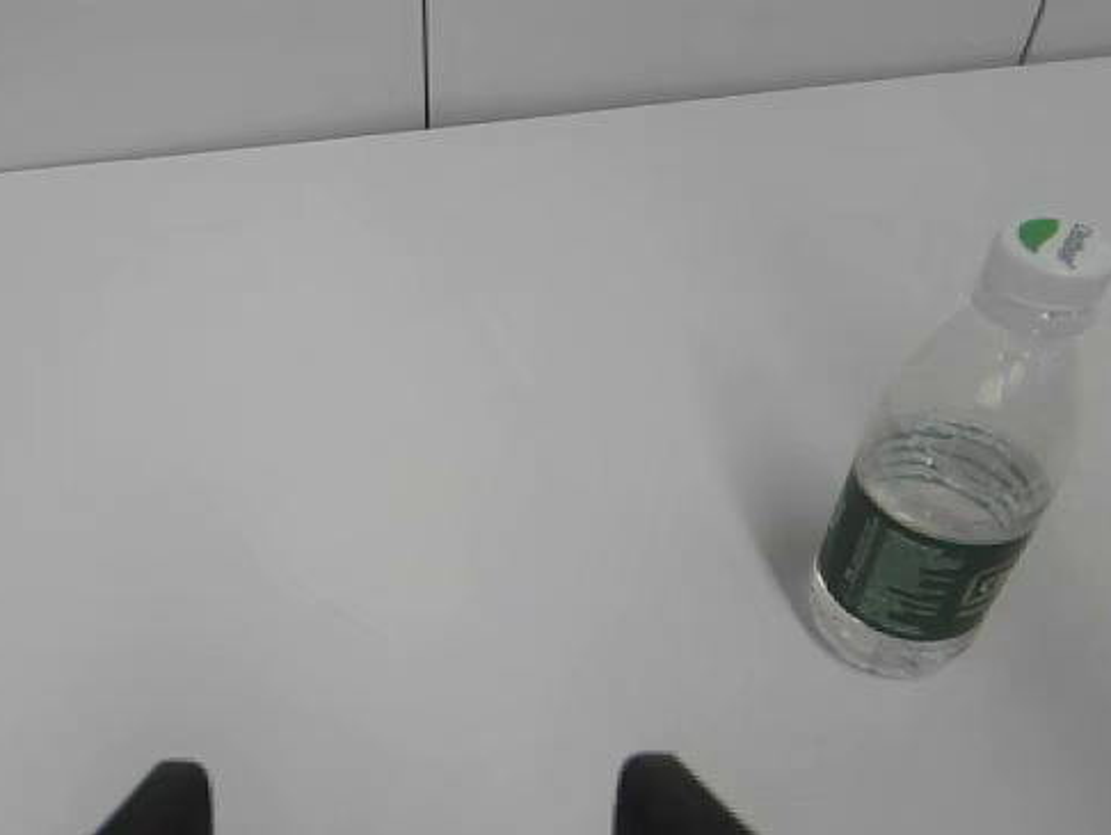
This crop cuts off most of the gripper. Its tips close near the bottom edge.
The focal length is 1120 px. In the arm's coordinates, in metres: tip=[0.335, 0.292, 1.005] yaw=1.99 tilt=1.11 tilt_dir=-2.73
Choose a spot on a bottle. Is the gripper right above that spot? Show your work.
Bottle: pixel (933, 538)
Where the gripper would land: below the image
Gap right in the image ~ 0.170 m
Gap up in the image ~ 0.182 m
Image right, in the arm's axes = (cos(yaw), sin(yaw)) = (cos(1.99), sin(1.99)) = (-0.407, 0.913)
Image up, in the arm's axes = (-sin(yaw), cos(yaw)) = (-0.913, -0.407)
Move = gap right * image right + gap up * image up = 0.170 * (-0.407, 0.913) + 0.182 * (-0.913, -0.407) = (-0.235, 0.081) m
New position = tip + move = (0.335, 0.292) + (-0.235, 0.081) = (0.100, 0.373) m
Distance to move = sqrt((-0.235)**2 + 0.081**2) = 0.249 m
Lined up (within 0.02 m)? 0.249 >= 0.02, so no
